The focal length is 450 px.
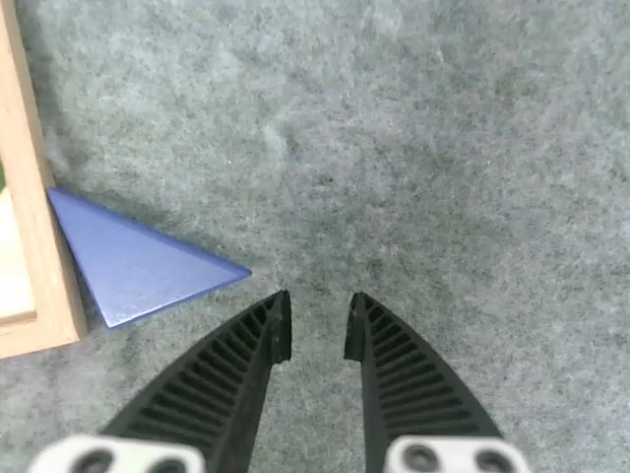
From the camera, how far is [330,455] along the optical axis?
150 millimetres

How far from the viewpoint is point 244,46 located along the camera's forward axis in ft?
0.497

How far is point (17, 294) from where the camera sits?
0.144 m

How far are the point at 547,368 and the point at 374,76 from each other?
0.121 m

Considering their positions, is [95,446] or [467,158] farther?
[467,158]

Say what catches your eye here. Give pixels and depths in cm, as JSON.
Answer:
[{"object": "larger violet-blue triangle", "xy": [133, 267], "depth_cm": 14.0}]

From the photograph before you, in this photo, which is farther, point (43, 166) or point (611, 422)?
point (611, 422)

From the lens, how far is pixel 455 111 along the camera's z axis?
0.158 metres

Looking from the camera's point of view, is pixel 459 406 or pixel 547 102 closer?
pixel 459 406

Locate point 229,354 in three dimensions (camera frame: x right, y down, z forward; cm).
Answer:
(-1.8, 2.8, 10.1)

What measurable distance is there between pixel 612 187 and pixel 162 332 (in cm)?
16.8

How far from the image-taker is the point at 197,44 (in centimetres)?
15.1

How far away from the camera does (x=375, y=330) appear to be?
0.384 feet

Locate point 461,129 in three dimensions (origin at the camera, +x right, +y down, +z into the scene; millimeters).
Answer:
(53, -36, 158)

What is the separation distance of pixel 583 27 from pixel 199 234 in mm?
156

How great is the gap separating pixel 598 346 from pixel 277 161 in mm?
135

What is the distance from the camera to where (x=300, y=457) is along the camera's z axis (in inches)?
5.88

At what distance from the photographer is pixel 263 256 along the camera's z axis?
0.498 ft
